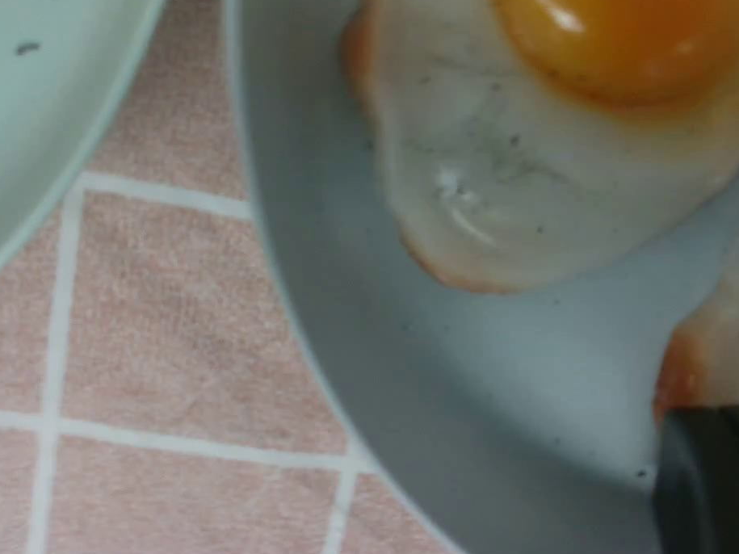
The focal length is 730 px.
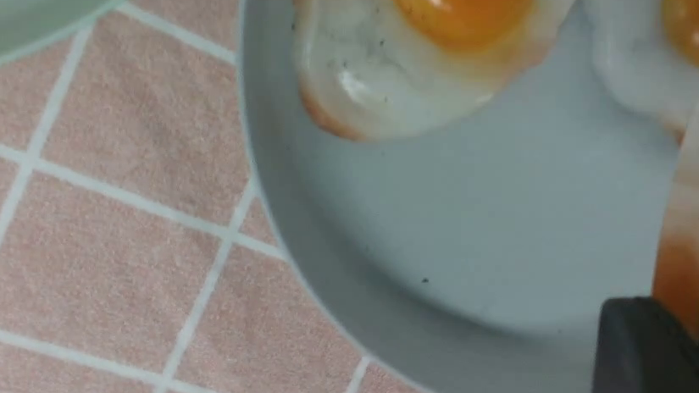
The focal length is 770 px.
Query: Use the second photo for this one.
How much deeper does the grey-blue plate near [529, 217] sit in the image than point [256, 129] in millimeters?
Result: ~39 mm
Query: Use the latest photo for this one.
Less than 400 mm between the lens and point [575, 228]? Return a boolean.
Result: True
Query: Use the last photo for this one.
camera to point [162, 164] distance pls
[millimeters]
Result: ~183 mm
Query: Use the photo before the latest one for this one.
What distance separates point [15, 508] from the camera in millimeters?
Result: ~124 mm
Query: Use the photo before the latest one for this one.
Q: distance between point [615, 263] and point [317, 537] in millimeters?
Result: ~69 mm
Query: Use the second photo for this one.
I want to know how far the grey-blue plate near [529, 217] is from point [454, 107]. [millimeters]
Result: ~40 mm
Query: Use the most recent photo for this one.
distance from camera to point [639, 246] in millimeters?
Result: ~221 mm
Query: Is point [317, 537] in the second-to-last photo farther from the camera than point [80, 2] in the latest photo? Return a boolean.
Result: False
